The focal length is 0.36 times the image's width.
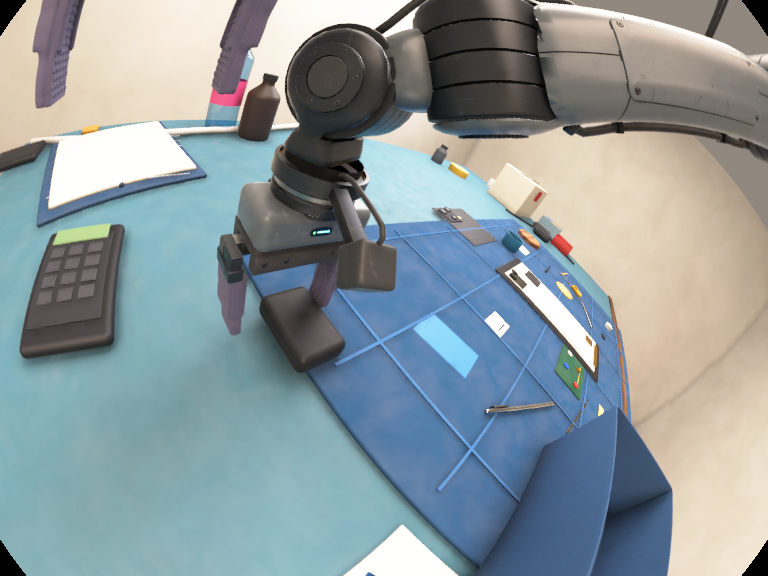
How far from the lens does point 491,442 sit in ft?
0.949

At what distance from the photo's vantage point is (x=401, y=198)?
2.423 feet

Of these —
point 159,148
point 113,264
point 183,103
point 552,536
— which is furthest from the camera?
point 183,103

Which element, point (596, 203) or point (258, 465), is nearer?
point (258, 465)

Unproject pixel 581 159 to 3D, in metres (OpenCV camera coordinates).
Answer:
(1.769, -1.151, 1.849)

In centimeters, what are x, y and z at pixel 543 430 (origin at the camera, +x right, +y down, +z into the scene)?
(24.5, 21.9, 33.7)

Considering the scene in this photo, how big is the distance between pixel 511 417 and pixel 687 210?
2702 millimetres

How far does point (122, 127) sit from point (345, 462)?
2.826 ft

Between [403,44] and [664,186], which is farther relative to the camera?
[664,186]

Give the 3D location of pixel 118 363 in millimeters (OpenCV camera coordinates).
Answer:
(-250, 71, 168)

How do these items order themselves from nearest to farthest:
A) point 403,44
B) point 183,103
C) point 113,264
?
point 403,44 < point 113,264 < point 183,103

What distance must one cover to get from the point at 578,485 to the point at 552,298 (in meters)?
0.629

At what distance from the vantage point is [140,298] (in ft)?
0.729

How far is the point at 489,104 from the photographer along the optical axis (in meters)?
0.097

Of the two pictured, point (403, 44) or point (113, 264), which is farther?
point (113, 264)

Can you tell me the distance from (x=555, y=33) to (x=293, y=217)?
181 mm

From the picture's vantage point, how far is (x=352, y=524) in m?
0.176

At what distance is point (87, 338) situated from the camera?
14.8 cm

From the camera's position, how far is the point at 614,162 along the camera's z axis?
5.388 feet

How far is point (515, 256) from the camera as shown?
0.829 metres

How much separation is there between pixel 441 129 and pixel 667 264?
110.03 inches

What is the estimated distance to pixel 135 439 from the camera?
13.8 cm

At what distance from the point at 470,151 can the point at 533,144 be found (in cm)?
68.4
